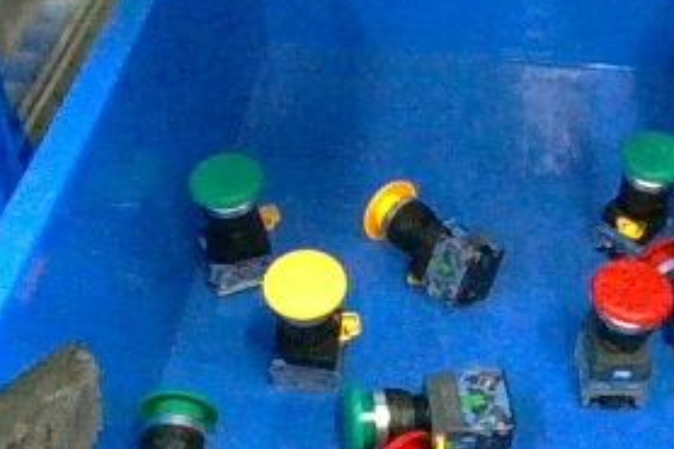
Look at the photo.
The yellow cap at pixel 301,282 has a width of four centimetres.
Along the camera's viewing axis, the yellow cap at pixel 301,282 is forty-five centimetres out.
